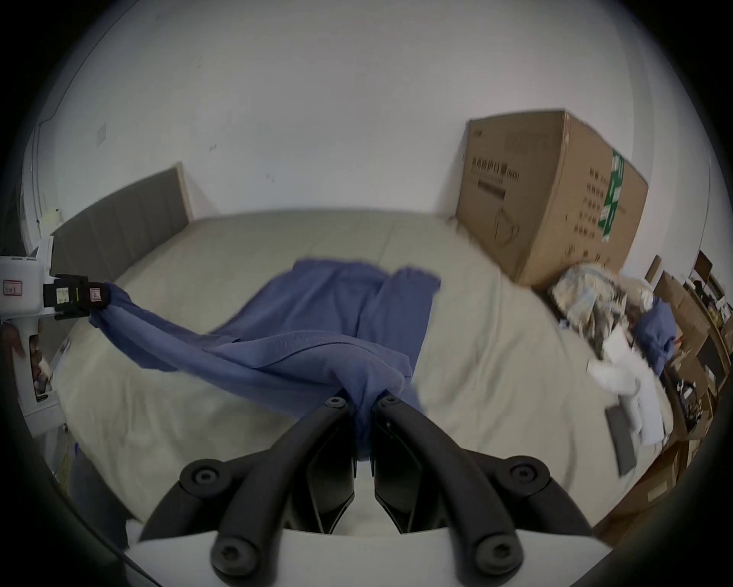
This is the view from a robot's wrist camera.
farther of the spot at pixel (515, 308) and the spot at pixel (309, 229): the spot at pixel (309, 229)
the spot at pixel (515, 308) → the spot at pixel (430, 382) length: 31 centimeters
nearer item, the spot at pixel (430, 382) vs the spot at pixel (424, 250): the spot at pixel (430, 382)
estimated depth of the spot at pixel (231, 320): 37 centimeters
